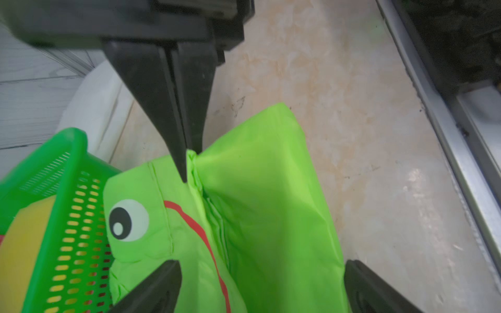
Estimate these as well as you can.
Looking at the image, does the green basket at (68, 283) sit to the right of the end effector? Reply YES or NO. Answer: NO
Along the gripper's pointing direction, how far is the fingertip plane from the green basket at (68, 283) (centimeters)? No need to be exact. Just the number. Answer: 4
